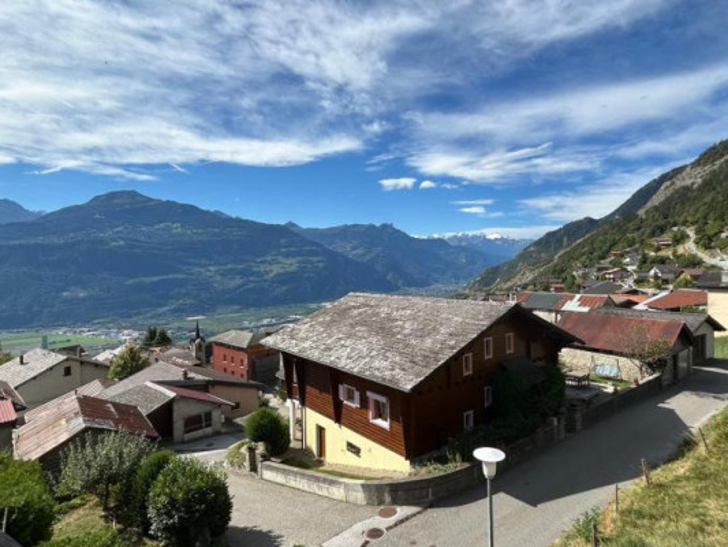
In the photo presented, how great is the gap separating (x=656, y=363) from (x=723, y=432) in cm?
1301

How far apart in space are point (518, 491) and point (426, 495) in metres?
4.05

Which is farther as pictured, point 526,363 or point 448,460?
point 526,363

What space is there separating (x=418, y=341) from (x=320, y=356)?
19.6 feet

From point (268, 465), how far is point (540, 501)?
521 inches

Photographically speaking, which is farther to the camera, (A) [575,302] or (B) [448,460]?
(A) [575,302]

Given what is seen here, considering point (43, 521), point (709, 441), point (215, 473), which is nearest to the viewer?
point (43, 521)

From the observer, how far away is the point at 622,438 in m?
24.4

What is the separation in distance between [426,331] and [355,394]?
5104 mm

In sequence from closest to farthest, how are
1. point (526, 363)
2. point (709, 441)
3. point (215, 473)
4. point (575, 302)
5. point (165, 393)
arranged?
point (215, 473) < point (709, 441) < point (526, 363) < point (165, 393) < point (575, 302)

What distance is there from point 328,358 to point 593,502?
46.1 feet

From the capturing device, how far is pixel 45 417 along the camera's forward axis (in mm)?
29992

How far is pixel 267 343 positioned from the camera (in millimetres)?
31186

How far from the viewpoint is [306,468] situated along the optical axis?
26584 millimetres

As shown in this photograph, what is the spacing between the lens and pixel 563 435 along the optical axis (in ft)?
82.4

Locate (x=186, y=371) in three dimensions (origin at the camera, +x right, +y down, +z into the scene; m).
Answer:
(-16.71, 9.31, 45.28)

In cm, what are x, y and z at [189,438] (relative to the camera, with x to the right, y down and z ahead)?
(-1351, 1285, 3716)

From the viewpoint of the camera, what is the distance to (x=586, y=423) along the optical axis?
2639 centimetres

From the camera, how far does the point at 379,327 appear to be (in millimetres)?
26907

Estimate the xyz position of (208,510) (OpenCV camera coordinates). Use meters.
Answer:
(-5.35, 8.22, 16.50)

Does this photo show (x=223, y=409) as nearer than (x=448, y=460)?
No

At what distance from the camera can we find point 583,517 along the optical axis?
16603 mm

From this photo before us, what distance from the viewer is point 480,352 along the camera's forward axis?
2482cm
